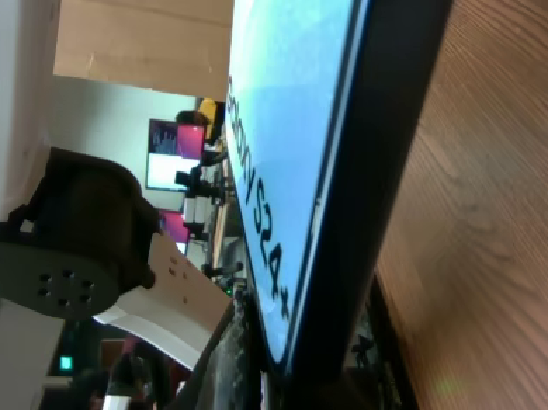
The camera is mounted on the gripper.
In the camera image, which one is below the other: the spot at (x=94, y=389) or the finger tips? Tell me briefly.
The spot at (x=94, y=389) appears below the finger tips in the camera image.
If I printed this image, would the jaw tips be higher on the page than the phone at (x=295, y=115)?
No.
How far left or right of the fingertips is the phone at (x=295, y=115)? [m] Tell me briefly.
0.002 m right, roughly.
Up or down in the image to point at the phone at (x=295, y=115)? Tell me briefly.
Direction: up.
